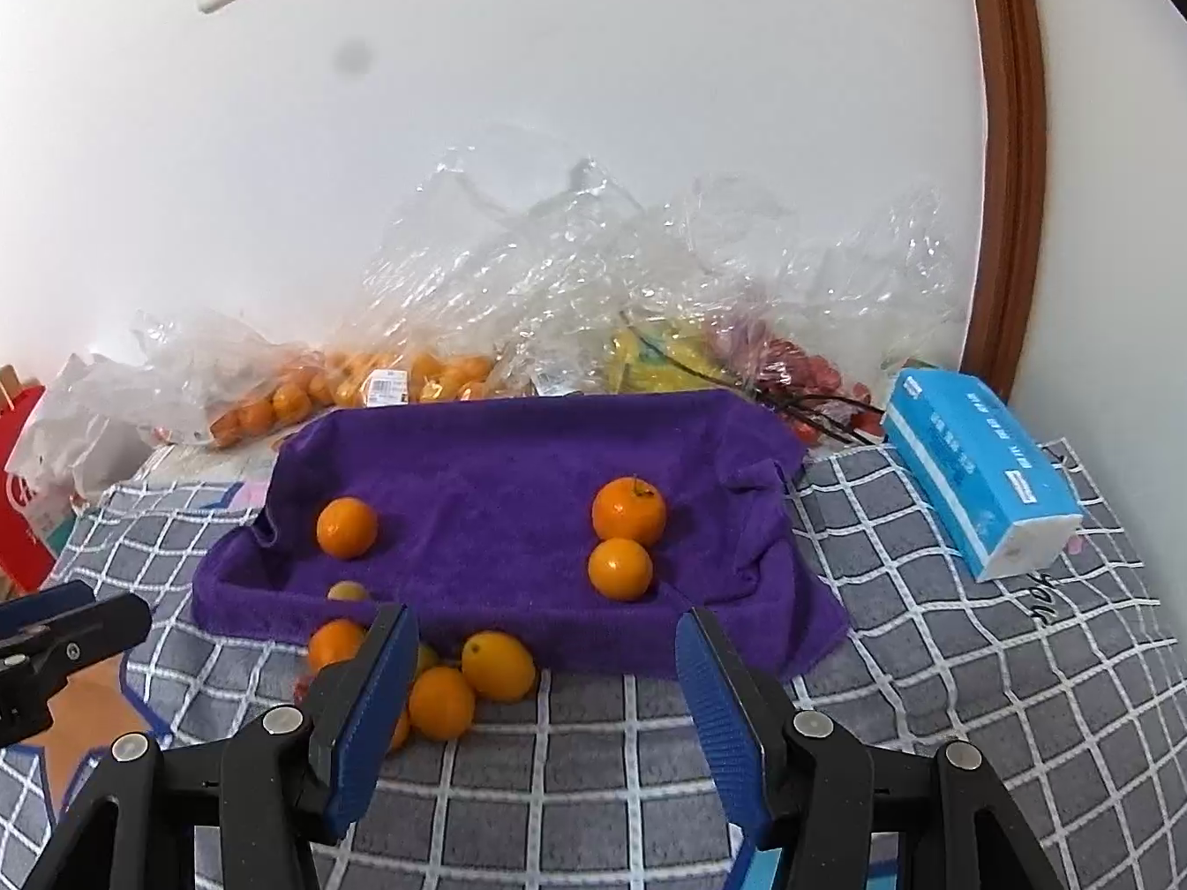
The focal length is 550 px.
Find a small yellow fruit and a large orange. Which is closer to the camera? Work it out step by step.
Small yellow fruit: pixel (498, 667), depth ≈ 23.8 cm
Large orange: pixel (630, 508), depth ≈ 30.2 cm
Comparison: 23.8 < 30.2
Closer to the camera: small yellow fruit
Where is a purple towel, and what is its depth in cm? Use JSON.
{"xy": [478, 492], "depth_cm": 38.2}
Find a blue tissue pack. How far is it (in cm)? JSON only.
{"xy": [993, 487], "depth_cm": 23.6}
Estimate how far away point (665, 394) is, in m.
0.401
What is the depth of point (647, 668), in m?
0.252
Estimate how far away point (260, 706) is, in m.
0.253
